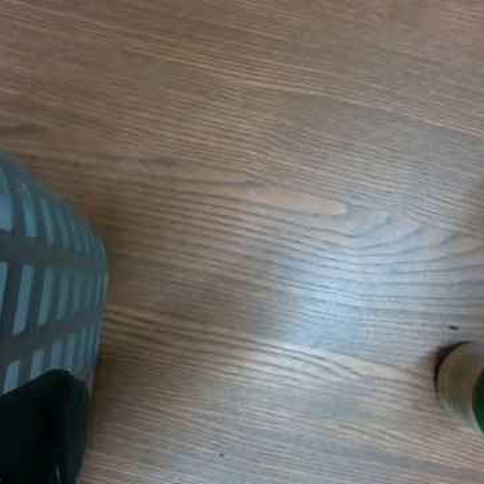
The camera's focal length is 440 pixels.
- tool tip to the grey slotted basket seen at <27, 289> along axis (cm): 7.8
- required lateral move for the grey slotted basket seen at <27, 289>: left
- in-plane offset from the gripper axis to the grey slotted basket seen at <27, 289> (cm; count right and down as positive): (-10.5, 2.2)
